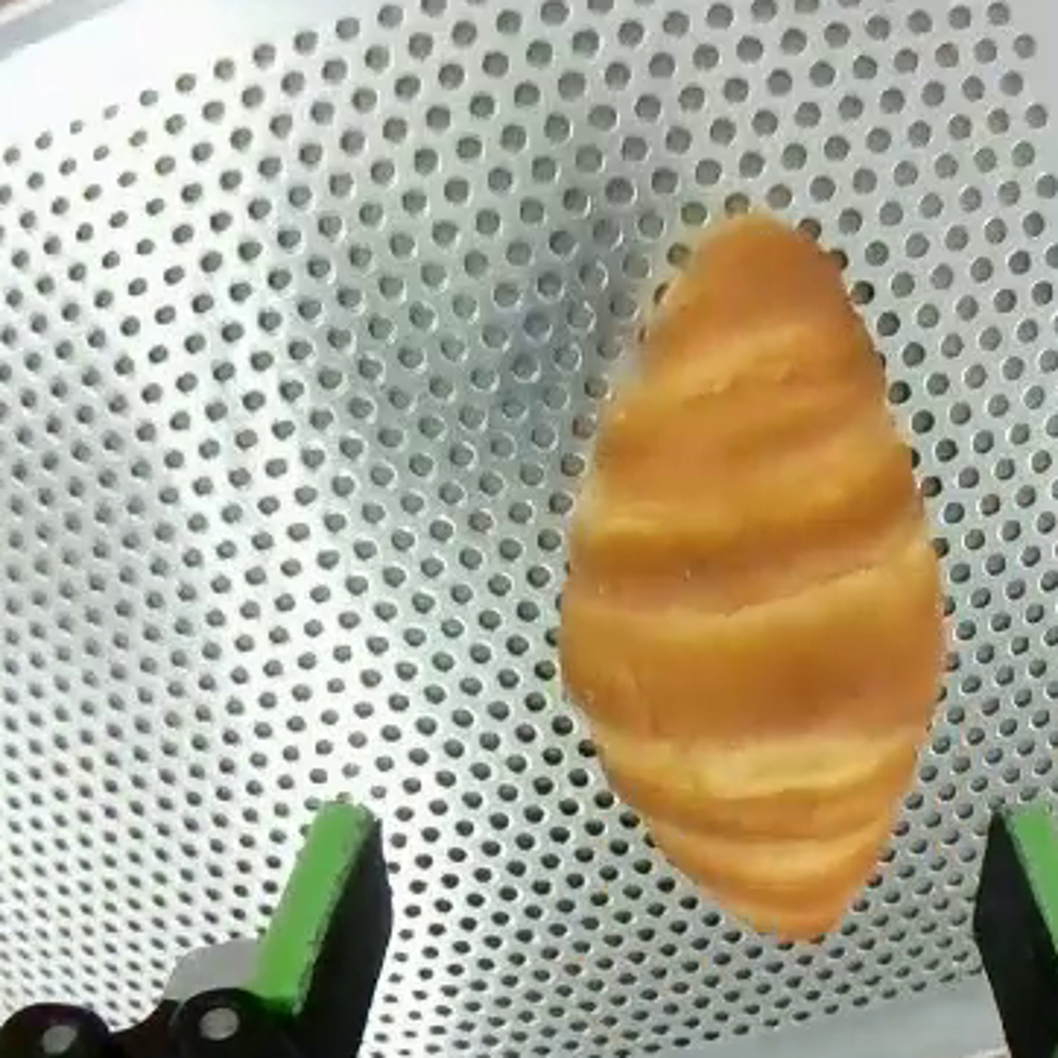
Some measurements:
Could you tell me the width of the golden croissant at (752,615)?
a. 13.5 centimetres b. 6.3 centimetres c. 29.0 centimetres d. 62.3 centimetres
b
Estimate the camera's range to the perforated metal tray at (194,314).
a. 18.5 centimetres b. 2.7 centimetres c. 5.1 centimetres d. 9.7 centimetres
a
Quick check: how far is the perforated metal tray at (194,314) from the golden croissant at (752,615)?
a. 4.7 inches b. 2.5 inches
a
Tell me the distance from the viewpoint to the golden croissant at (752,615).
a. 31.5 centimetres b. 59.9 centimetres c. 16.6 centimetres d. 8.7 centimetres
c
